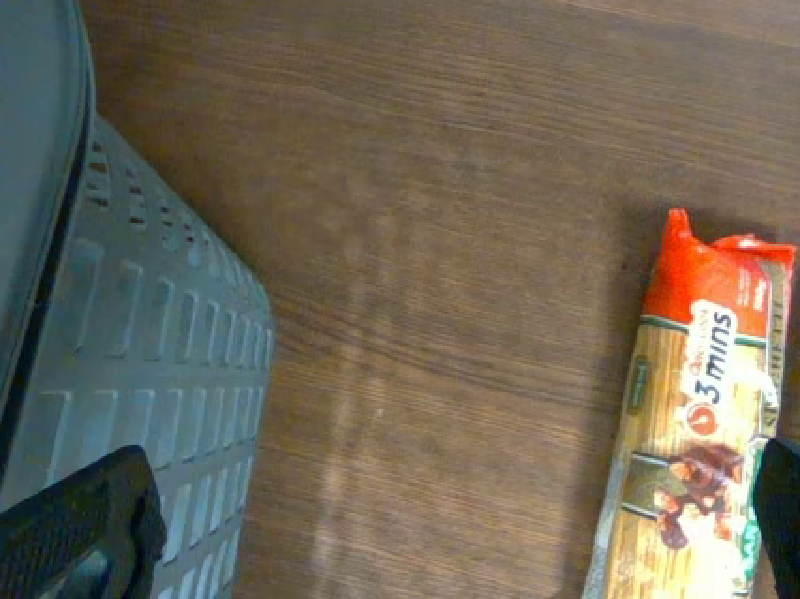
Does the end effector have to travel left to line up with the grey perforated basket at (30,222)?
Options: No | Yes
Yes
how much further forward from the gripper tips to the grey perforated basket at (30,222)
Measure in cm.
1.3 centimetres
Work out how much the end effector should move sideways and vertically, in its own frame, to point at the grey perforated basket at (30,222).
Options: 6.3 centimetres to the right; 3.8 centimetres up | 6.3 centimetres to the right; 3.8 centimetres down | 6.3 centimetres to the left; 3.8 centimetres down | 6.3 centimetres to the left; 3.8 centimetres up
6.3 centimetres to the left; 3.8 centimetres up
